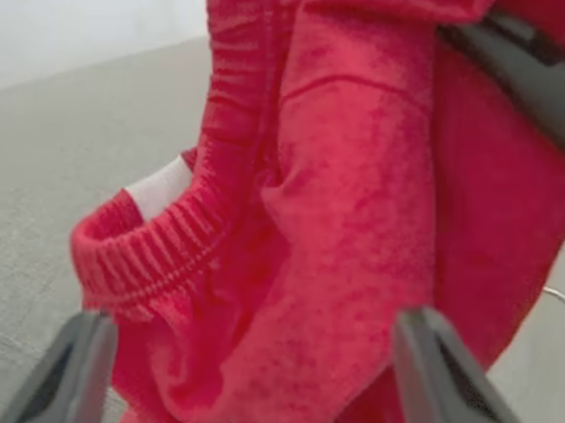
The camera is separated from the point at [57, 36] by 41.4 inches.
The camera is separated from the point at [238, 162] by 6.6 inches.
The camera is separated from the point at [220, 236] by 6.5 inches.
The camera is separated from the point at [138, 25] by 49.7 inches.
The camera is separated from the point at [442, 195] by 6.9 inches.
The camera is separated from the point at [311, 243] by 5.9 inches.
